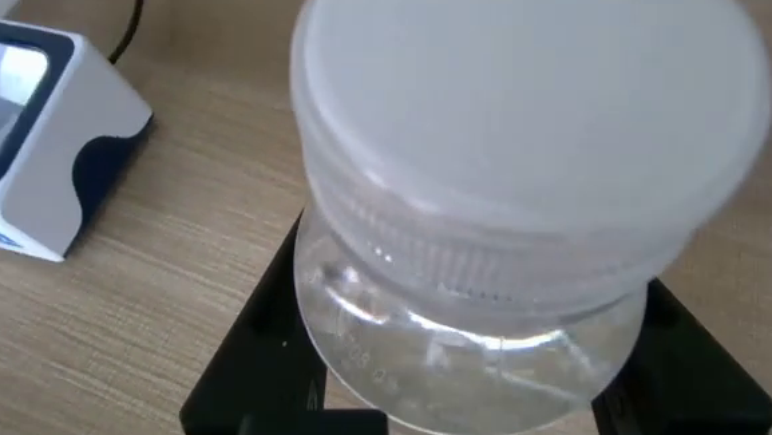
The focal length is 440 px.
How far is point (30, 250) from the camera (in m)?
0.243
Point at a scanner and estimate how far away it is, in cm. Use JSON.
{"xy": [31, 130], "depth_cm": 21.9}
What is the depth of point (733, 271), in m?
0.250
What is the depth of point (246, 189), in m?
0.273
